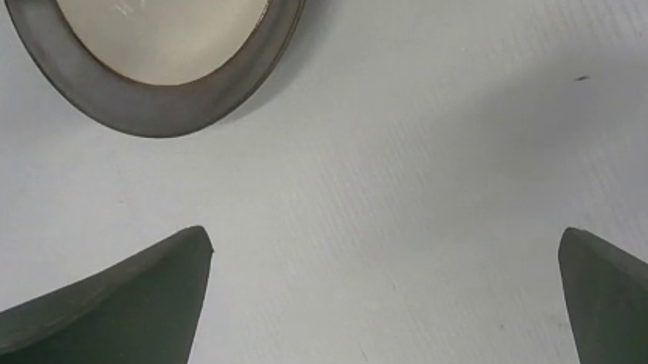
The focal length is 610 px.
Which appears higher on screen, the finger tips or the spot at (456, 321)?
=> the finger tips
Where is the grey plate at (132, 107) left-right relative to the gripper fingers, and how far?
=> left: 5 in
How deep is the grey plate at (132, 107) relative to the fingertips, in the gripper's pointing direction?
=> approx. 6 in
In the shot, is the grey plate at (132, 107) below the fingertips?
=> no
